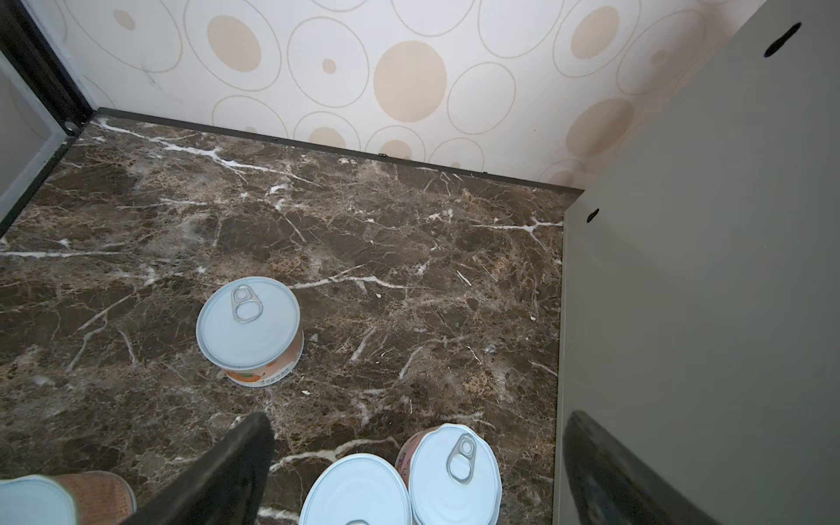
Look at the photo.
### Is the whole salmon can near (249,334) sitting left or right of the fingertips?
Left.

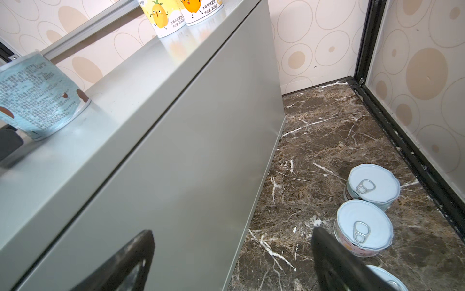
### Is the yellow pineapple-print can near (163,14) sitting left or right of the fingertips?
Left.

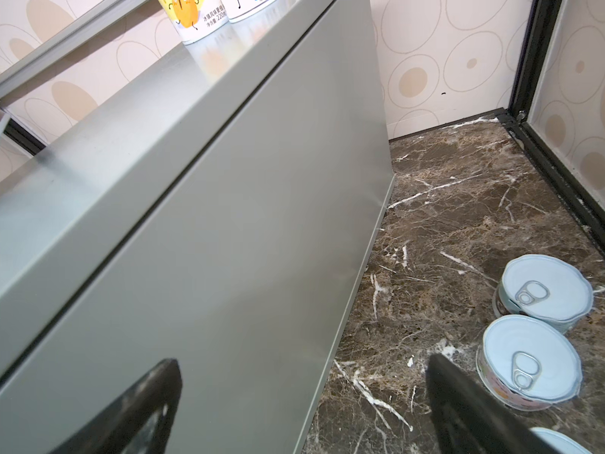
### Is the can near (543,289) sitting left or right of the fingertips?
Right.

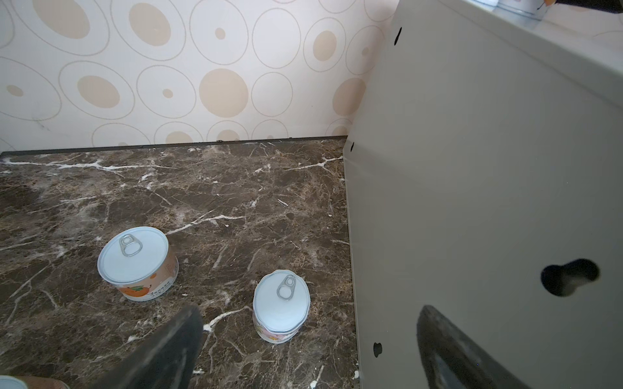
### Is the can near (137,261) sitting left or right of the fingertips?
Left.

